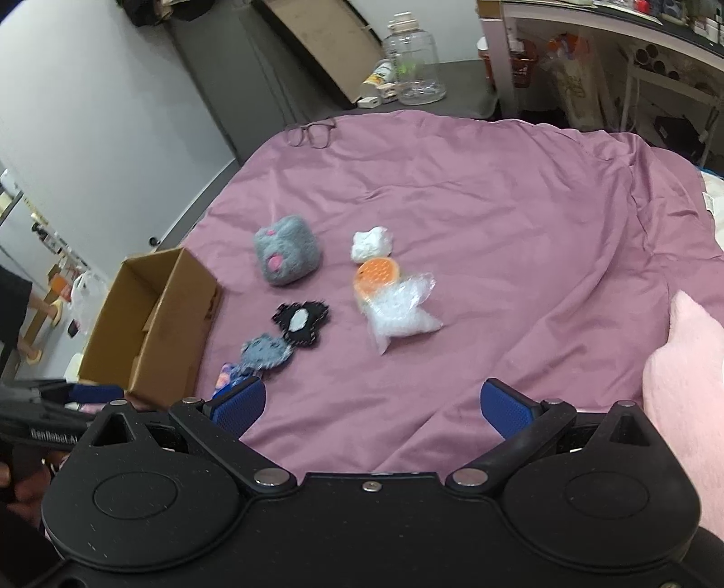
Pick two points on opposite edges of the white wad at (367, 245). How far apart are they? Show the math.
Actual span ≈ 5.0 cm
Edges: (350, 250), (392, 239)
Apparent span = √((392 - 350)² + (250 - 239)²) = 43 px
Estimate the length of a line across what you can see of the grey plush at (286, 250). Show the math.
Actual span ≈ 7.9 cm
Edges: (258, 264), (316, 237)
Apparent span = √((316 - 258)² + (264 - 237)²) = 64 px
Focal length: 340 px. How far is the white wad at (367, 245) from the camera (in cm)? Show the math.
Distance = focal length × actual span / apparent span = 340 × 5.0 / 43 = 39.5 cm
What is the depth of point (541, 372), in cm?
25.7
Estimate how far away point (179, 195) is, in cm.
139.9
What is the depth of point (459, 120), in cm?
51.7
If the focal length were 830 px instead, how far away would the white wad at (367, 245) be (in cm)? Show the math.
Distance = focal length × actual span / apparent span = 830 × 5.0 / 43 = 96.5 cm
